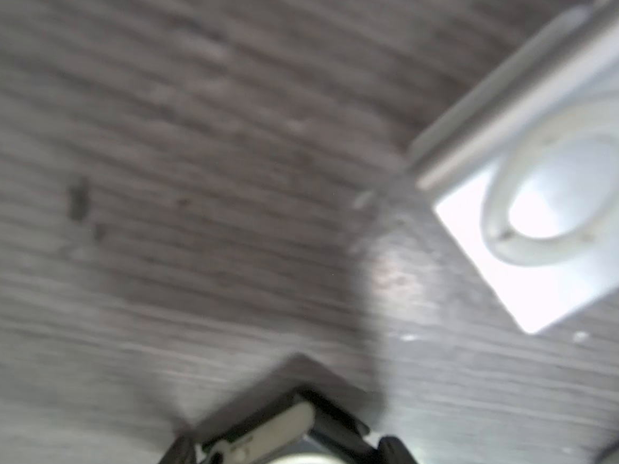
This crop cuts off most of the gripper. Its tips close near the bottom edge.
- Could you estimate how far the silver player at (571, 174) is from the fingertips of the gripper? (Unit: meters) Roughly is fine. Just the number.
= 0.09
